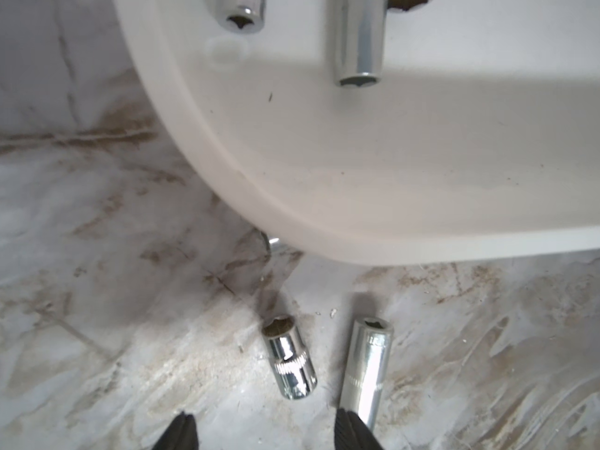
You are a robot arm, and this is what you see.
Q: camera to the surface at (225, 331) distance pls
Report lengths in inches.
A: 4.9
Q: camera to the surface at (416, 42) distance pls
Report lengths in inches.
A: 5.1
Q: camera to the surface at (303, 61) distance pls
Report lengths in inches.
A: 4.6
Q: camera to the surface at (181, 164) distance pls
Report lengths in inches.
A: 4.4
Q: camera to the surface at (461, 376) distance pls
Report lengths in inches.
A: 6.6
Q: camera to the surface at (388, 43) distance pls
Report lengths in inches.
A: 5.0
